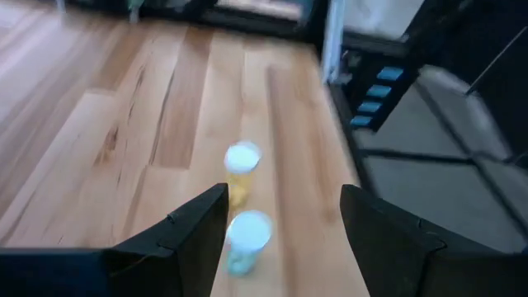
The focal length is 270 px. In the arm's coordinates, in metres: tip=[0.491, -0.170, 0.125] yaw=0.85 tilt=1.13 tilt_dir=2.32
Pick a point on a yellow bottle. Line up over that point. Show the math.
Yellow bottle: pixel (242, 168)
Spot straight below the gripper: (245, 294)
Offset right in the image ~ -0.015 m
Offset up in the image ~ 0.071 m
Image right, in the arm's axes = (cos(yaw), sin(yaw)) = (cos(0.85), sin(0.85)) = (0.660, 0.751)
Image up, in the arm's axes = (-sin(yaw), cos(yaw)) = (-0.751, 0.660)
Move = offset right * image right + offset up * image up = -0.015 * (0.660, 0.751) + 0.071 * (-0.751, 0.660) = (-0.063, 0.036) m
Goal = tip + move = (0.491, -0.170) + (-0.063, 0.036) = (0.428, -0.134) m
Length of the move = sqrt((-0.063)**2 + 0.036**2) = 0.073 m
Already lined up (within 0.02 m)? 0.073 >= 0.02, so no
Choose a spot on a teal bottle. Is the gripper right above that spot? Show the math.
Teal bottle: pixel (247, 239)
Spot straight below the gripper: (245, 294)
Offset right in the image ~ -0.008 m
Offset up in the image ~ 0.014 m
Image right, in the arm's axes = (cos(yaw), sin(yaw)) = (cos(0.85), sin(0.85)) = (0.660, 0.751)
Image up, in the arm's axes = (-sin(yaw), cos(yaw)) = (-0.751, 0.660)
Move = offset right * image right + offset up * image up = -0.008 * (0.660, 0.751) + 0.014 * (-0.751, 0.660) = (-0.016, 0.003) m
Goal = tip + move = (0.491, -0.170) + (-0.016, 0.003) = (0.475, -0.167) m
Length of the move = sqrt((-0.016)**2 + 0.003**2) = 0.016 m
Lined up (within 0.02 m)? 0.016 < 0.02, so yes
